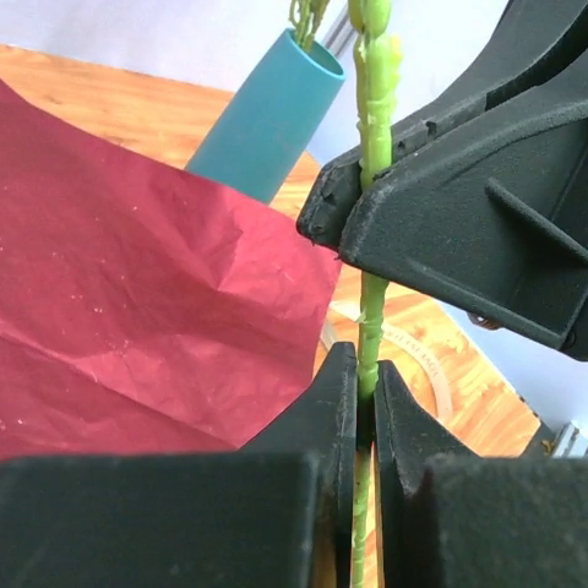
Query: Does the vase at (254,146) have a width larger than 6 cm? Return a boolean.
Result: True
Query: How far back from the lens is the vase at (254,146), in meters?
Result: Approximately 0.516 m.
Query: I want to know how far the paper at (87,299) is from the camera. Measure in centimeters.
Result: Approximately 41.6 cm.
